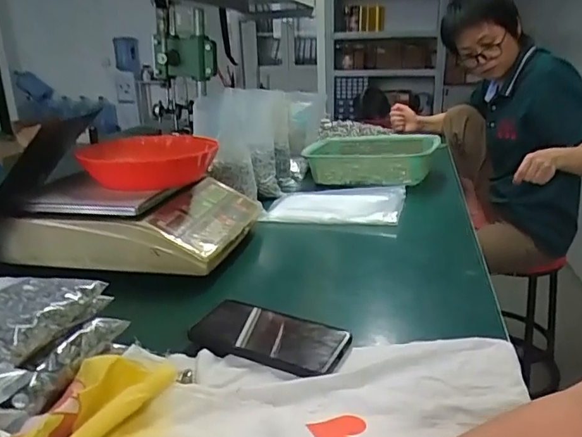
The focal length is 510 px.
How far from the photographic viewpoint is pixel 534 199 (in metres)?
1.375

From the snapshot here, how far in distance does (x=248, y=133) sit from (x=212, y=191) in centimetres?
26.6

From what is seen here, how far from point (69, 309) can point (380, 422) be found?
0.286 meters

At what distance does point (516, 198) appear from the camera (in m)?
1.400

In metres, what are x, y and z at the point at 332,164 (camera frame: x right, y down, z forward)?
(0.092, -0.119, 1.125)

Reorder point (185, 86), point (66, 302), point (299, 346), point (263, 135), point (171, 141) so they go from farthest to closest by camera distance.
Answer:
point (185, 86), point (263, 135), point (171, 141), point (299, 346), point (66, 302)

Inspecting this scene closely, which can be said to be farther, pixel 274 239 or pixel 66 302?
pixel 274 239

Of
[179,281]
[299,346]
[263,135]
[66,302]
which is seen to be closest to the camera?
[66,302]

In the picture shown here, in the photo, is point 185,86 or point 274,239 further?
point 185,86

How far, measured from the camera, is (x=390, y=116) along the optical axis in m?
1.582

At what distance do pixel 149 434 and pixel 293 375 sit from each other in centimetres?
13.8

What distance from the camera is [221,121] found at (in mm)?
1045

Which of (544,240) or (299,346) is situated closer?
(299,346)

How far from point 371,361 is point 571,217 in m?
1.112

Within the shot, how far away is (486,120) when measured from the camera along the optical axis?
143.9 cm

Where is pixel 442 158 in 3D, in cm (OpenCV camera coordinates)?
(32.3, -12.9, 107.3)

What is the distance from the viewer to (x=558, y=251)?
1.389 m

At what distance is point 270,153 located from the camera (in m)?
1.099

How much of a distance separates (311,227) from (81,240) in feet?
1.238

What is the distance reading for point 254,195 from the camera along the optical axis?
98.1cm

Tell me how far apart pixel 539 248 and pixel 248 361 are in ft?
3.700

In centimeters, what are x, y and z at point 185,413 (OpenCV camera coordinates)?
(-8.9, 16.4, 42.9)

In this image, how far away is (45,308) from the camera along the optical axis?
1.424 feet
